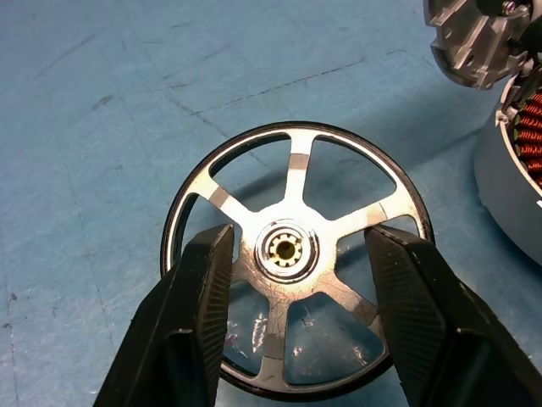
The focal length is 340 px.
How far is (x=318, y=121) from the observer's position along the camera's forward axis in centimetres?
15.7

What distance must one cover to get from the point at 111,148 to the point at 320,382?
0.141m

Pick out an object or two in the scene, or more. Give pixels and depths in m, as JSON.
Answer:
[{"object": "spoked rotor", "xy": [296, 255], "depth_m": 0.108}]

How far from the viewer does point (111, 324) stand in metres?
0.124

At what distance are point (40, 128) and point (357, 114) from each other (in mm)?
169

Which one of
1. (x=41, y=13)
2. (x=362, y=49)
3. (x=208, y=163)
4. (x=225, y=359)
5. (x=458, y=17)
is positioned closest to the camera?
(x=458, y=17)

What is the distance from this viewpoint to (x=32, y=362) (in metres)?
0.122

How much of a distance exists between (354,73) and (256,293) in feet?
0.399

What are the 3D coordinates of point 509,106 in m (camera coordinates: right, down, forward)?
(0.085, -0.036, 0.118)

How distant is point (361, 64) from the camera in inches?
6.79

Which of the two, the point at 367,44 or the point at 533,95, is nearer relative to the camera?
the point at 533,95

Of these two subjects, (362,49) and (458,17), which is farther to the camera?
(362,49)

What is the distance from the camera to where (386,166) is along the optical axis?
0.112 metres

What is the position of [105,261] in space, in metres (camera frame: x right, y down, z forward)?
(-0.068, 0.023, 0.136)

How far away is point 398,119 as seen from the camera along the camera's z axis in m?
0.153

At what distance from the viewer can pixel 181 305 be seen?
66 millimetres

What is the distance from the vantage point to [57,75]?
0.200 m

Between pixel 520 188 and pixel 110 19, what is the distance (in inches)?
9.84
